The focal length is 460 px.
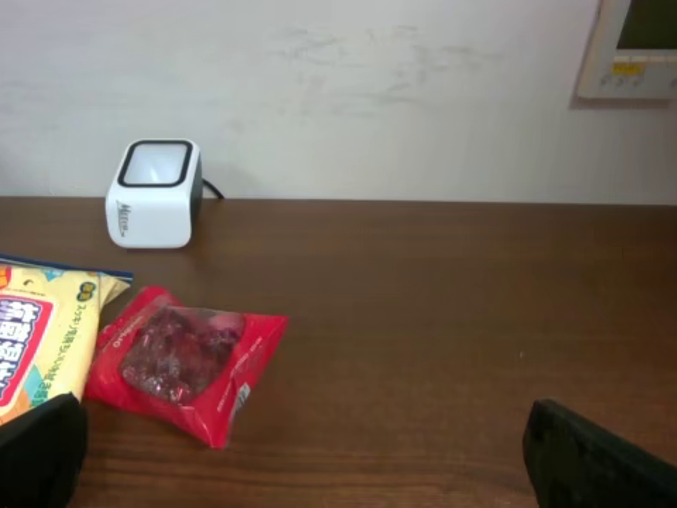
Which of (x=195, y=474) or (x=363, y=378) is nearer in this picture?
(x=195, y=474)

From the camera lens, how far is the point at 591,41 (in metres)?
0.535

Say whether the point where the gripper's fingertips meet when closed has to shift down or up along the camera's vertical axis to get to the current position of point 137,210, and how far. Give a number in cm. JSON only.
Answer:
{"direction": "up", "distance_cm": 8.0}

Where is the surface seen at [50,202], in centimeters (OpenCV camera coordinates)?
(-38.8, -6.9, 58.5)

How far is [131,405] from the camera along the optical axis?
292 millimetres

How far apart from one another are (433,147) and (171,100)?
1.085 feet

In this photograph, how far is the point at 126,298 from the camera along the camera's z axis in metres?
0.408

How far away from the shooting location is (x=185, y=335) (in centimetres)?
30.1

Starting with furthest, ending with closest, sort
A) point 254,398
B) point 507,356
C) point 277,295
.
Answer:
point 277,295, point 507,356, point 254,398

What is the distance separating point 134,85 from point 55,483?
1.781 feet

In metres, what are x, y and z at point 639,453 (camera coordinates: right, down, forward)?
(0.046, 0.030, 0.073)

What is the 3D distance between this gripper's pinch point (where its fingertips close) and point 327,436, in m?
0.214

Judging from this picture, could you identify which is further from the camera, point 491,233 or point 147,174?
point 491,233

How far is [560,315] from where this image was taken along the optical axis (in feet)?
1.377

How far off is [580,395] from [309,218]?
347 millimetres

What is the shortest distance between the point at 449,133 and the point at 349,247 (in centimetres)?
20.5

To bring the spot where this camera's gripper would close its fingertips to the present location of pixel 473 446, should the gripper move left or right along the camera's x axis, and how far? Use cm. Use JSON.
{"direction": "right", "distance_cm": 9.2}

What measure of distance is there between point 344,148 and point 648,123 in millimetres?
376

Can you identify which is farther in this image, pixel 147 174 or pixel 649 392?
pixel 147 174

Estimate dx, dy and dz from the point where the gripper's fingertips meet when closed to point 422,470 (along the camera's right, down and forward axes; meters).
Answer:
(0.057, 0.094, 0.182)

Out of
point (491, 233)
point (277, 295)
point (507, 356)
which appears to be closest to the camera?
point (507, 356)

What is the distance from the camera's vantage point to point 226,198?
613mm

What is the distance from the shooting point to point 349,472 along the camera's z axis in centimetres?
27.2

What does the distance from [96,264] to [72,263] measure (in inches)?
1.04

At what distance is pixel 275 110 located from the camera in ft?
1.817

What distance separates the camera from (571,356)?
37.3 cm

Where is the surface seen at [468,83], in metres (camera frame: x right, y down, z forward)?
(0.153, -0.201, 0.553)
